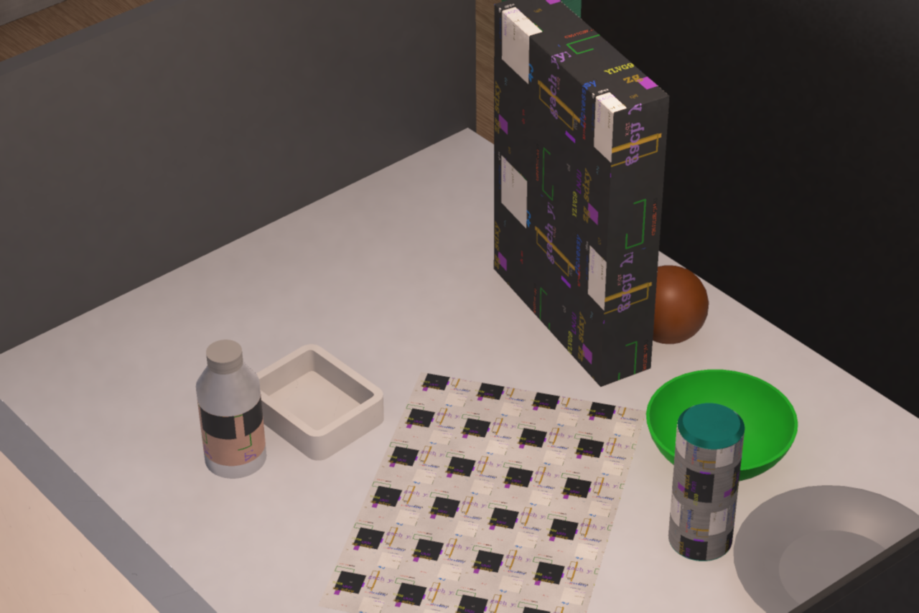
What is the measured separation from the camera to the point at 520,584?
1603 millimetres

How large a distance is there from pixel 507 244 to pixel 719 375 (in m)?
0.257

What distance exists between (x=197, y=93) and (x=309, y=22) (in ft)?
0.439

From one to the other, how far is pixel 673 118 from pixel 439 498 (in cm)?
63.6

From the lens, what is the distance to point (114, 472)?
67.32 inches

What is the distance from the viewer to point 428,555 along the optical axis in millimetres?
1629

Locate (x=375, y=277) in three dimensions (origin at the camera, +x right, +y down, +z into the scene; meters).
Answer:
(-0.082, -0.028, 1.920)

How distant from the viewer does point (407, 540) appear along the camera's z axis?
5.388 feet

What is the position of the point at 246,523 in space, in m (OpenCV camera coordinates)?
(-0.179, 0.183, 1.660)

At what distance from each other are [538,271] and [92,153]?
0.423 metres

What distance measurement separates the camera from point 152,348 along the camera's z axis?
183.9 cm

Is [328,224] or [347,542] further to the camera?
[328,224]

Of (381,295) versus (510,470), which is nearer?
(510,470)

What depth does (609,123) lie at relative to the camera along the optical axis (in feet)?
5.296

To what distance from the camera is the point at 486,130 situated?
10.468ft

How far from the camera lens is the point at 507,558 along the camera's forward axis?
1626 mm

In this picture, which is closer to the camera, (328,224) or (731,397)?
(731,397)

